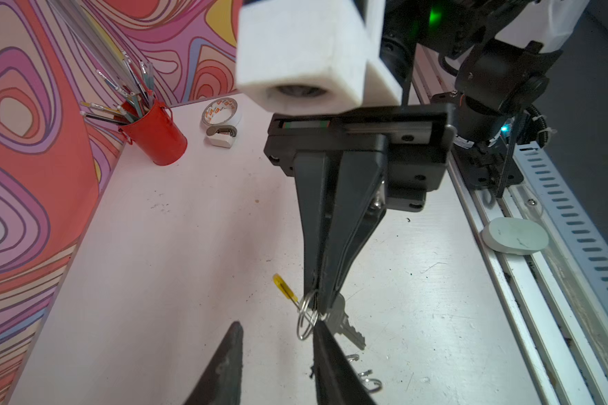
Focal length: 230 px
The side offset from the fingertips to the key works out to 1.4 inches right.
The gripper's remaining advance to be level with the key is 1.3 inches.
